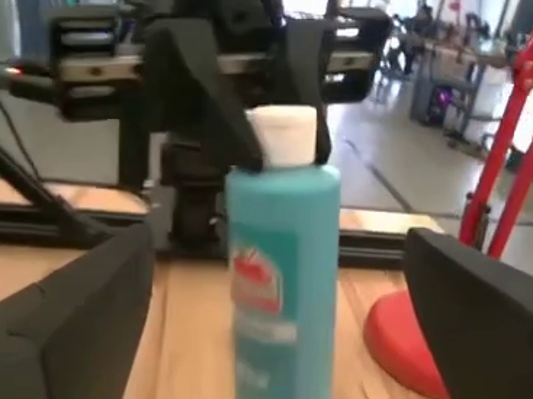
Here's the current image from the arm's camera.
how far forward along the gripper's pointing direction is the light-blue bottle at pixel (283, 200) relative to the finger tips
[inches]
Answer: 3.0 in
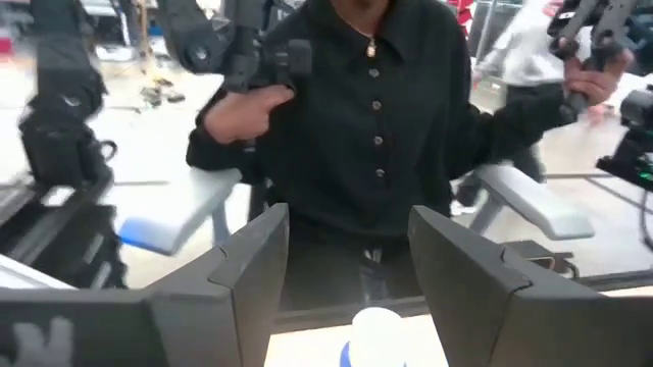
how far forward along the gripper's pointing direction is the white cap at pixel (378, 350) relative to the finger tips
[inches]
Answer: 0.6 in
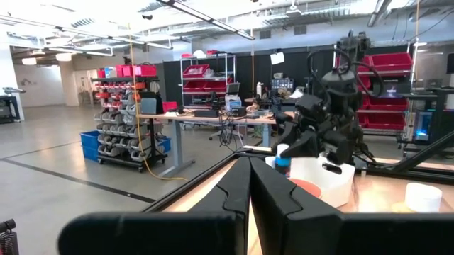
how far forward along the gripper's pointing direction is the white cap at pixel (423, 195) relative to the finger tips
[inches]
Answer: 3.7 in
